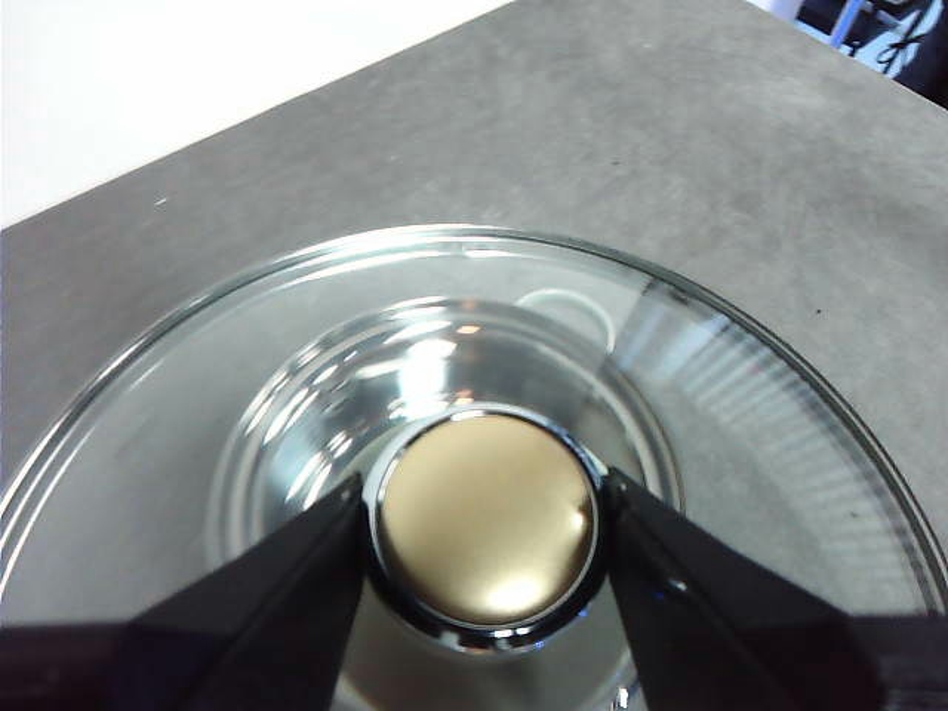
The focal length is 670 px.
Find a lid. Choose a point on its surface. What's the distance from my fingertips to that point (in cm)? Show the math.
Where the fingertips would meet: at (484, 492), depth: about 13.3 cm
Lid: at (646, 351), depth: about 23.0 cm
Ahead = object depth - fingertip depth = 23.0 - 13.3 = 9.7 cm
Right of the fingertips: about 5.5 cm
Down from the fingertips: about -2.8 cm
Distance = sqrt(ahead^2 + right^2 + down^2) = sqrt(9.7^2 + 5.5^2 + (-2.8)^2) = 11.5 cm
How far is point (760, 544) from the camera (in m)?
0.492
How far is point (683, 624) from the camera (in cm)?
8.7
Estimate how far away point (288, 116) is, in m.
0.724
